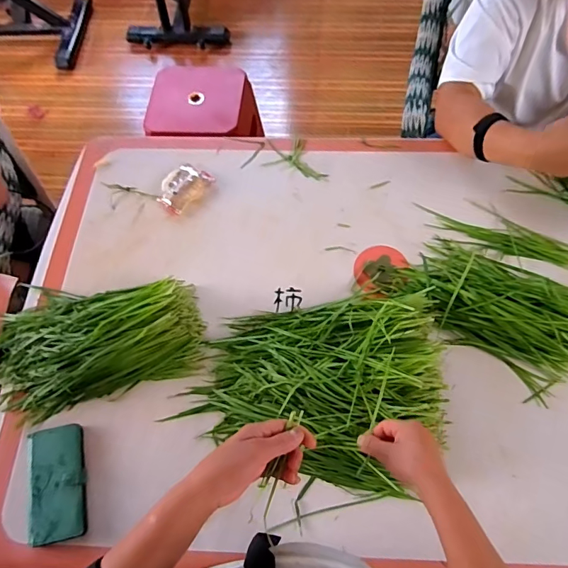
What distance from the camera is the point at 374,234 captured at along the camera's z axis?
77.4cm

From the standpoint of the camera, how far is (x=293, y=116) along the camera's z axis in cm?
206.2

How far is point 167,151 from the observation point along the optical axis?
2.969 ft

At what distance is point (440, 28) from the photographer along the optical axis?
1.168 meters

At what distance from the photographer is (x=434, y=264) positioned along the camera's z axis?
2.327 feet

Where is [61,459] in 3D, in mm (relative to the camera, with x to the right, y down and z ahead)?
(-321, 259, 606)

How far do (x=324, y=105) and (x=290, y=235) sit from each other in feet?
4.787

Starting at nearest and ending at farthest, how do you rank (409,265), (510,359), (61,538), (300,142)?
(61,538)
(510,359)
(409,265)
(300,142)

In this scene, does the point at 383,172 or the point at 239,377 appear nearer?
the point at 239,377

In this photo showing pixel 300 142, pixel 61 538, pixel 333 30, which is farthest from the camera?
pixel 333 30

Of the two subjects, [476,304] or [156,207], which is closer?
[476,304]

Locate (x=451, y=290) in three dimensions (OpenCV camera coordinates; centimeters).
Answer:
(26.6, 1.4, 65.2)

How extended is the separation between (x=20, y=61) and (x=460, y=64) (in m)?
2.019

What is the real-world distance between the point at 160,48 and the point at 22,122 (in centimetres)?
69.5

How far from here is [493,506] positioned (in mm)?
525

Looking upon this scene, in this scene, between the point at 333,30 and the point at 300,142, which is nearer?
the point at 300,142

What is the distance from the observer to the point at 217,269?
770mm

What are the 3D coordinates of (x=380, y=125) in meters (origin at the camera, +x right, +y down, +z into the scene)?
(0.427, -0.649, 1.929)

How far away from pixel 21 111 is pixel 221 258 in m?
1.706

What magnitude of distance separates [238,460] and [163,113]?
1207 mm

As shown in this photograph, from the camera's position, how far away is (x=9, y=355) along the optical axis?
711mm

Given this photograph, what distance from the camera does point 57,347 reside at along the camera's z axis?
2.199 ft

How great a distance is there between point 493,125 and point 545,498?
2.002 ft
